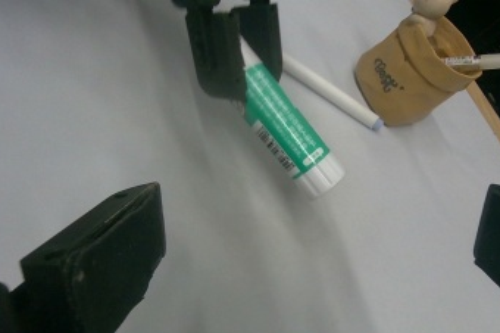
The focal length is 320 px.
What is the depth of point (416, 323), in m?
0.213
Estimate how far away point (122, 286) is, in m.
0.069
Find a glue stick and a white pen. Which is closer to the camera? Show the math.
Glue stick: pixel (288, 128), depth ~ 15.4 cm
White pen: pixel (328, 92), depth ~ 27.1 cm
Comparison: 15.4 < 27.1
Closer: glue stick
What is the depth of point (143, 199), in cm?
7.9
